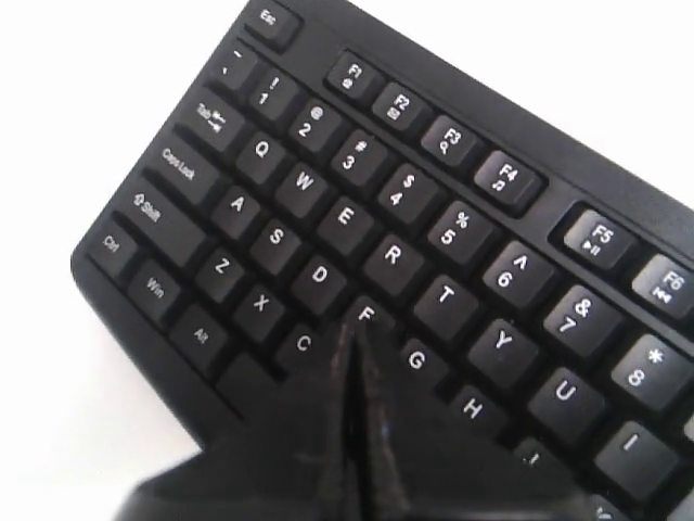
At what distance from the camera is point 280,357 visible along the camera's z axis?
0.162 meters

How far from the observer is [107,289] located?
0.193m

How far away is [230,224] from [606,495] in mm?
129

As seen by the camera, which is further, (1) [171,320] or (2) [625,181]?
(1) [171,320]

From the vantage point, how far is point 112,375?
0.200m

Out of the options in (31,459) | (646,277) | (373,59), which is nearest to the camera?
(646,277)

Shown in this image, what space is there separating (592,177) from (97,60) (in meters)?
0.196

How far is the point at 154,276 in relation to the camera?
0.183 metres

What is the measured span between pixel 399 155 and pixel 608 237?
0.062 meters

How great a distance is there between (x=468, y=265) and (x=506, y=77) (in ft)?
0.225

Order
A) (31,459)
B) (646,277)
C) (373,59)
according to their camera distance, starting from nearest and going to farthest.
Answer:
(646,277) → (373,59) → (31,459)

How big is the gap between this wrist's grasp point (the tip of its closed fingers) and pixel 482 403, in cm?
4.2

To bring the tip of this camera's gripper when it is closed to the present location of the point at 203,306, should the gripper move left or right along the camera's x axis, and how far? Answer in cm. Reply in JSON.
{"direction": "left", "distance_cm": 4.8}

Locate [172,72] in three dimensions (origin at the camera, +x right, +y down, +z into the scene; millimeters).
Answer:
(-68, -65, 212)

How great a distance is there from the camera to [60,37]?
232 mm

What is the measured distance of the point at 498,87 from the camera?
175mm

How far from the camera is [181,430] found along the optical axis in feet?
0.619

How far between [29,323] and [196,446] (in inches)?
3.48

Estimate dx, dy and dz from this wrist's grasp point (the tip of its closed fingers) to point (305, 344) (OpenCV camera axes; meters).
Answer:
(-0.014, -0.002, 0.041)

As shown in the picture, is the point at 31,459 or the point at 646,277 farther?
the point at 31,459

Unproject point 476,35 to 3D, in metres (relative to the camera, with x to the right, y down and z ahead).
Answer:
(0.044, -0.068, 0.181)

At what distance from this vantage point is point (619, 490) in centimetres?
12.9

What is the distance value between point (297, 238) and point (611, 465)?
10.2 cm

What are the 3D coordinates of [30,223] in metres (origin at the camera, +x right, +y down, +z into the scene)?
(-0.130, -0.006, 0.222)

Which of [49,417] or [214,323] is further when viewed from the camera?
[49,417]

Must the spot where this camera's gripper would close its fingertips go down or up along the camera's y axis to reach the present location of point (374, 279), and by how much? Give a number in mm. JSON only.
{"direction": "up", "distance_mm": 22}

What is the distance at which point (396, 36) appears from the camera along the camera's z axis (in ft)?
0.552
